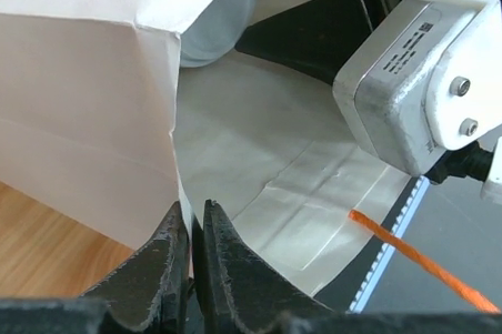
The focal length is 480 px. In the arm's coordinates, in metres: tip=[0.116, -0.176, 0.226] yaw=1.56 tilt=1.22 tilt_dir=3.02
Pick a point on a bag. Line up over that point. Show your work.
Bag: pixel (54, 93)
Where the gripper would land: (107, 264)
Error right in the picture ≈ -0.045 m
Error up in the picture ≈ 0.034 m
Picture right, in the arm's axes = (cos(yaw), sin(yaw)) = (cos(1.56), sin(1.56)) = (0.011, 1.000)
Picture up, in the arm's axes = (-sin(yaw), cos(yaw)) = (-1.000, 0.011)
Move = error right · picture right + error up · picture up = -0.045 · (0.011, 1.000) + 0.034 · (-1.000, 0.011) = (-0.034, -0.045) m
Target = tip + move = (0.116, -0.176) + (-0.034, -0.045) = (0.082, -0.221) m
Length of the move = √((-0.034)² + (-0.045)²) = 0.056 m
Lined up to begin with (within 0.02 m)? 0.056 ≥ 0.02, so no
